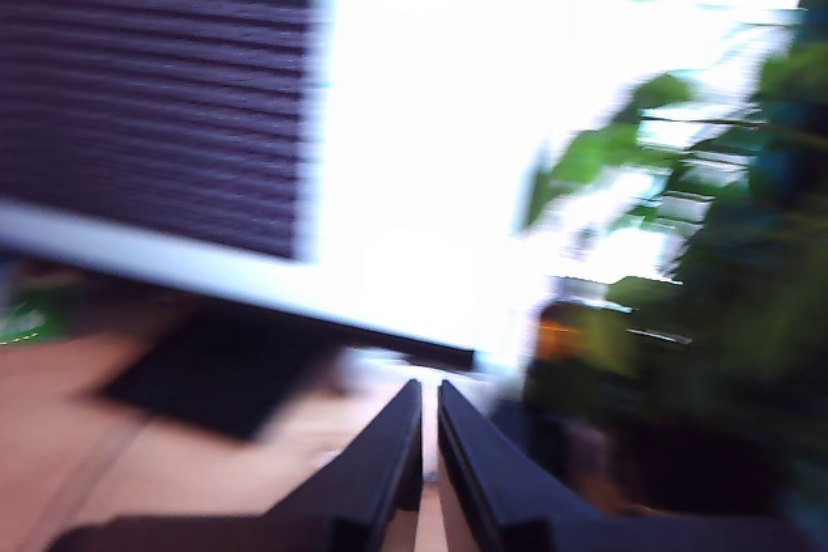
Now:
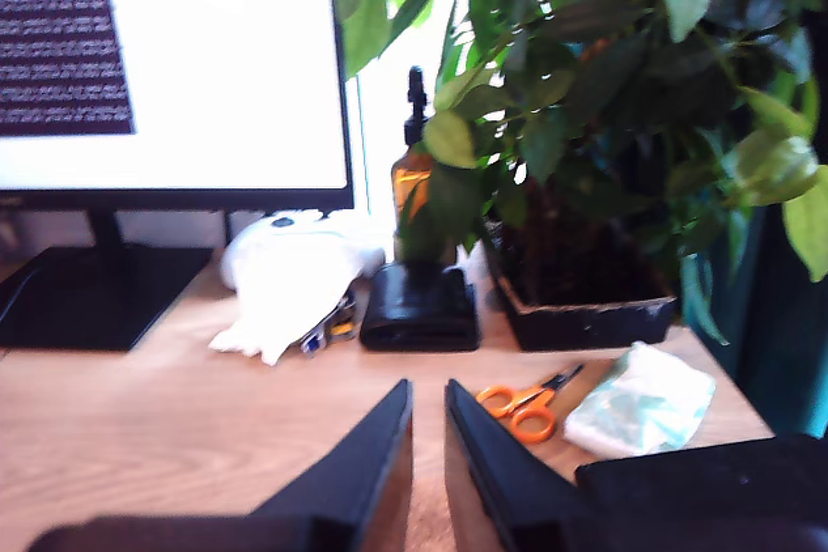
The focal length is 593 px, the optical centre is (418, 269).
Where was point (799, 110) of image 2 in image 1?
out of view
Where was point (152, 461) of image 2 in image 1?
out of view
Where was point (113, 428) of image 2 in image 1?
hidden
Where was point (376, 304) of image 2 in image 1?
hidden
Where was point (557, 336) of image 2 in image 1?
hidden
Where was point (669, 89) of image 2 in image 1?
out of view
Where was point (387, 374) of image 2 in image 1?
hidden
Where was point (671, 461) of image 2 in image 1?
out of view
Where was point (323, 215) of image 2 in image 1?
hidden
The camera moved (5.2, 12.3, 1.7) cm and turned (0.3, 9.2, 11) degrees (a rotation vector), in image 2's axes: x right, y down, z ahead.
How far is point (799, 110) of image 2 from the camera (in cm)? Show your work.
In image 1: out of view, so can't triangulate
Estimated depth ≈ 36.2 cm
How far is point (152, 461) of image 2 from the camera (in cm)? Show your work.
In image 1: out of view, so can't triangulate
Estimated depth ≈ 37.7 cm
